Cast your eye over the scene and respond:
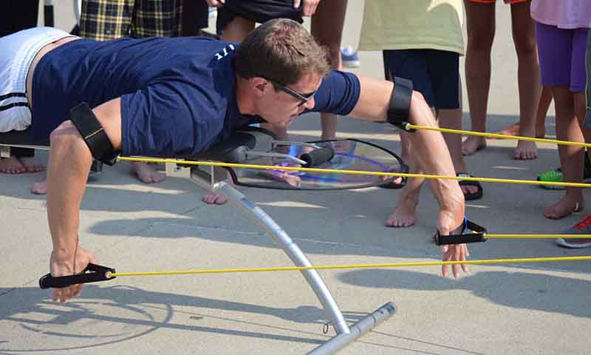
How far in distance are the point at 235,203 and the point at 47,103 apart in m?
0.65

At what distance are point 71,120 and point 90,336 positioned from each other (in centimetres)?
137

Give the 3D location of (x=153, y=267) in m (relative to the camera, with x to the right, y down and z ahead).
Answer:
(-0.55, 0.35, 7.00)

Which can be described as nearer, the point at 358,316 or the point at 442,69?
the point at 358,316

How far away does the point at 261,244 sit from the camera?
741 centimetres

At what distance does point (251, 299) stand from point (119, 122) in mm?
1873

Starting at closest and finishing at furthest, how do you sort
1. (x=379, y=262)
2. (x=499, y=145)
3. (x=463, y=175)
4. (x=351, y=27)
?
(x=379, y=262)
(x=463, y=175)
(x=499, y=145)
(x=351, y=27)

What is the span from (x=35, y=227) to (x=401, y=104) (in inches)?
113

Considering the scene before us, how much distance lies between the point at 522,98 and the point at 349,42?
6.61 meters

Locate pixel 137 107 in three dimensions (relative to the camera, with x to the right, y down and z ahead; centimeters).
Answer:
(-41, -18, 464)

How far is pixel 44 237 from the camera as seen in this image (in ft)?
25.0

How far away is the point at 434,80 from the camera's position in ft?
26.0

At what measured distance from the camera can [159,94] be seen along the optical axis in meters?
4.73

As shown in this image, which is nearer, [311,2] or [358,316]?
[358,316]

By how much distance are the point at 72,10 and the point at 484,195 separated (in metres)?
10.4

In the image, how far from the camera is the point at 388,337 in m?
5.77

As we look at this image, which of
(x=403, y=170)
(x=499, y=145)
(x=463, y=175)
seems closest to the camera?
(x=403, y=170)

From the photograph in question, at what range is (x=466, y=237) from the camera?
16.6 feet

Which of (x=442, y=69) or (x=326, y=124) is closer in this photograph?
(x=442, y=69)

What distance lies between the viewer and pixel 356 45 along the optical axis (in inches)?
624

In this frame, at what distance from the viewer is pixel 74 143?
4.59 m

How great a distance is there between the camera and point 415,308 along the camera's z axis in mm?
6172

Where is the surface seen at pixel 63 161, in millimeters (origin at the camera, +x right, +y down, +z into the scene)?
(-603, -41, 4668)
